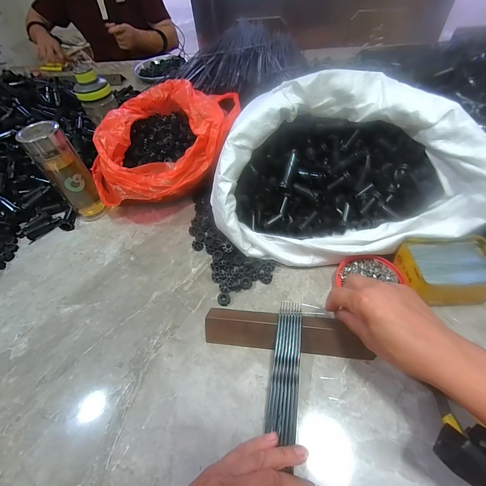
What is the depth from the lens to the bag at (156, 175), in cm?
53.3
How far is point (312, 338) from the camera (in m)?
0.343
